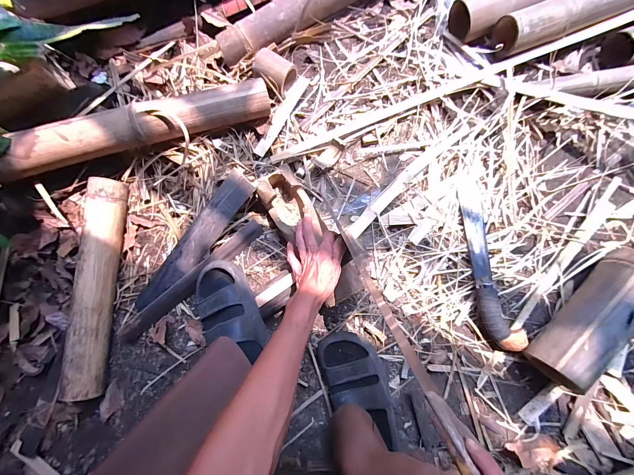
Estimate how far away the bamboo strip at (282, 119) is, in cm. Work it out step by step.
Opposite edges: (304, 77), (256, 155)
Actual span ≈ 20.8 cm
Span in pixels = √((304 − 256)² + (155 − 77)²) = 92 px
Focal length ≈ 280 px
Distance = focal length × actual span ÷ span in pixels = 280 × 20.8 ÷ 92 = 63.3 cm
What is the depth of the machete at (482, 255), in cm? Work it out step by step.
Opposite edges: (456, 178), (514, 351)
Actual span ≈ 34.8 cm
Span in pixels = √((514 − 456)² + (351 − 178)²) = 182 px
Distance = focal length × actual span ÷ span in pixels = 280 × 34.8 ÷ 182 = 53.5 cm
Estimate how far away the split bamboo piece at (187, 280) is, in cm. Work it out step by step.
Opposite edges: (121, 339), (260, 224)
Actual span ≈ 37.3 cm
Span in pixels = √((260 − 121)² + (339 − 224)²) = 180 px
Distance = focal length × actual span ÷ span in pixels = 280 × 37.3 ÷ 180 = 58.0 cm
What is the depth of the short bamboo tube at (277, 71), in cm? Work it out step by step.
Opposite edges: (254, 55), (293, 83)
Actual span ≈ 10.6 cm
Span in pixels = √((293 − 254)² + (83 − 55)²) = 48 px
Distance = focal length × actual span ÷ span in pixels = 280 × 10.6 ÷ 48 = 61.8 cm
